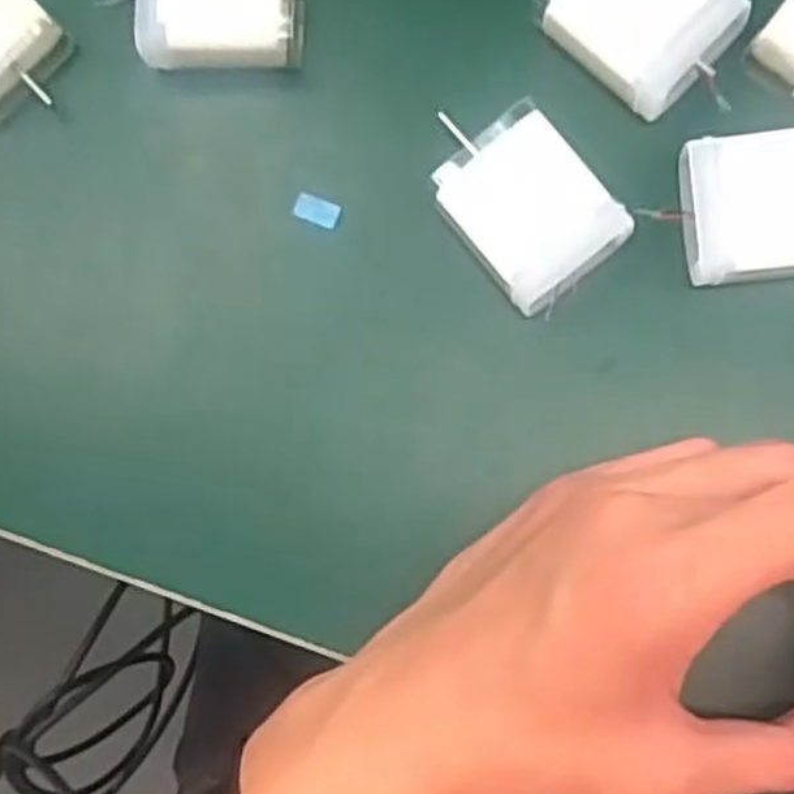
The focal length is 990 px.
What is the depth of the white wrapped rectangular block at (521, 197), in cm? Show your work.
Edge pixels: (437, 112), (579, 279)
True size ≈ 6.7 cm
Size in the image = √((579 - 437)² + (279 - 112)²) = 219 px
Depth = focal length × true size / size in the image = 990 × 6.7 / 219 = 30.3 cm
